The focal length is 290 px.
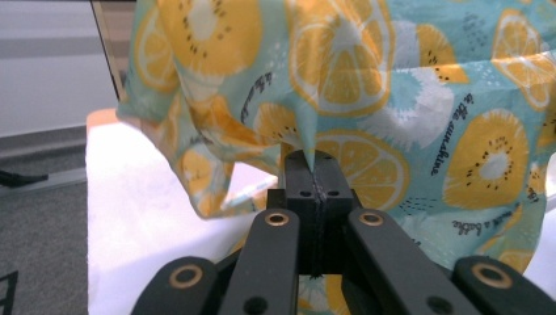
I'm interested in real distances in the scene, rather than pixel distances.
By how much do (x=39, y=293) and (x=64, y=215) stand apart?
29.9 cm

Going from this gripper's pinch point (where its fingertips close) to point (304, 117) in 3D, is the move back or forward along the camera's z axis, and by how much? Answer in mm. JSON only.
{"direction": "back", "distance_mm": 18}

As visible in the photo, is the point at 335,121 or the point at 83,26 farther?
the point at 83,26

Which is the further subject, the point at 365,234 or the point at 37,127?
the point at 37,127

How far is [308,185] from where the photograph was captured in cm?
8.6

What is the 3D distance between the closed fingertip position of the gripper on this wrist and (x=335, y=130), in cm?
2.3

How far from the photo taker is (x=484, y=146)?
135mm

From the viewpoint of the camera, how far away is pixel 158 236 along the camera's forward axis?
30.3 cm

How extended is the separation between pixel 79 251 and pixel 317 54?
1.129 metres

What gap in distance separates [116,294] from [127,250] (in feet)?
0.152

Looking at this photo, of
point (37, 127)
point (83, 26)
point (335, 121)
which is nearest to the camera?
point (335, 121)

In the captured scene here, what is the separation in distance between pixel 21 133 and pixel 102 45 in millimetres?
543

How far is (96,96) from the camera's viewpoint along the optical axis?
4.407 ft

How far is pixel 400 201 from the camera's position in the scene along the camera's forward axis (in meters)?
0.149

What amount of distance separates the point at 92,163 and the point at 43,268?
762mm

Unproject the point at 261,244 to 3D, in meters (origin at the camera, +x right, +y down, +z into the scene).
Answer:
(-0.004, 0.019, 0.061)

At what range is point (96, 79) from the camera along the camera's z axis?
1300mm

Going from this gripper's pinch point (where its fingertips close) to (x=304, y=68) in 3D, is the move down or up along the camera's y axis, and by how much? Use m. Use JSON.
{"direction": "up", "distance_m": 0.036}

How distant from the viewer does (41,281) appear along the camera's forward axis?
84.5cm

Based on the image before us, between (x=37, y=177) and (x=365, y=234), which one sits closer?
(x=365, y=234)

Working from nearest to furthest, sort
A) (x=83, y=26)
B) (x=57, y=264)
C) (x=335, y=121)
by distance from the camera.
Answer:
(x=335, y=121) < (x=57, y=264) < (x=83, y=26)

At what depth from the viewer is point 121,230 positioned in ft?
0.999

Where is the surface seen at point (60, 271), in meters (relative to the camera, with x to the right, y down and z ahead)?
(-0.675, 0.351, 0.875)

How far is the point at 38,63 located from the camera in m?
1.165

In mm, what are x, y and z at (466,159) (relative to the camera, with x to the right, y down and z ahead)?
(90, 1, 135)

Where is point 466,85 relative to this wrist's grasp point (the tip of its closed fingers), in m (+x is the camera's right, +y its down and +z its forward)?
(0.072, -0.039, 0.009)

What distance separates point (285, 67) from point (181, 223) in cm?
27.1
